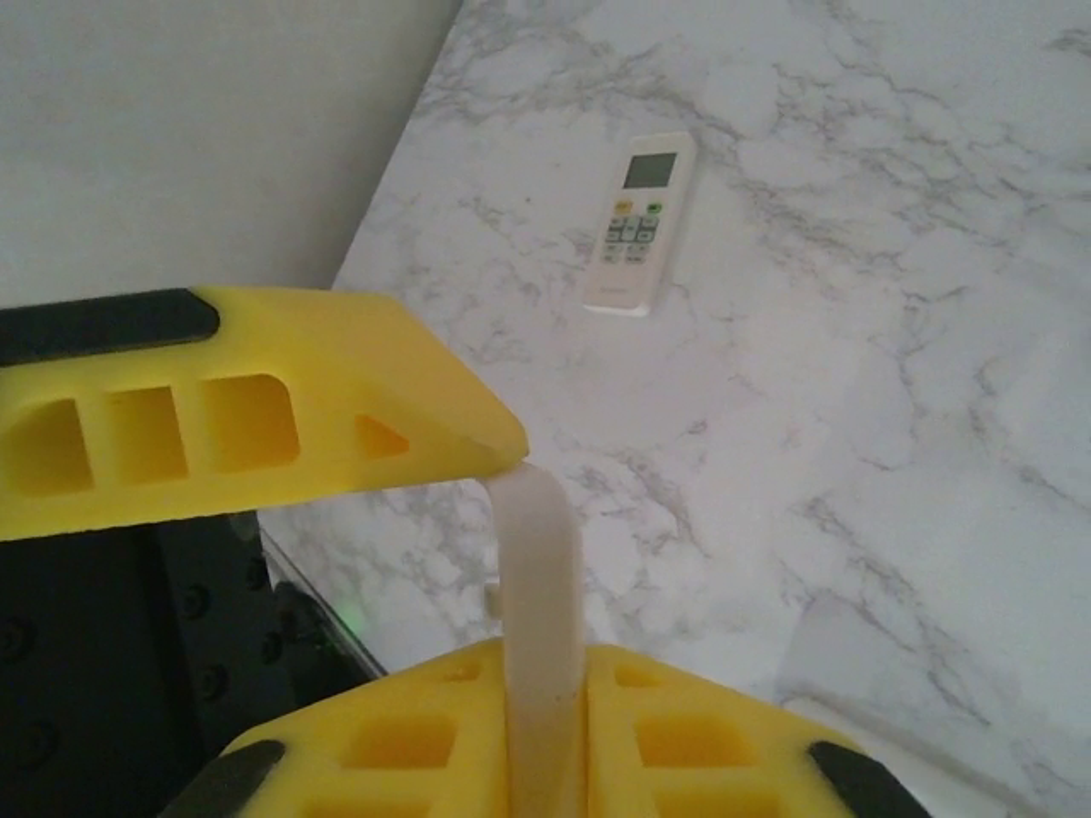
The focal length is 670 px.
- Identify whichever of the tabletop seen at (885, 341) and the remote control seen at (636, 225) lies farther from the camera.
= remote control
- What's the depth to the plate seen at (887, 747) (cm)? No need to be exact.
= 31
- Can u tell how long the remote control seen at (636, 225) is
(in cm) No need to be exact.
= 13
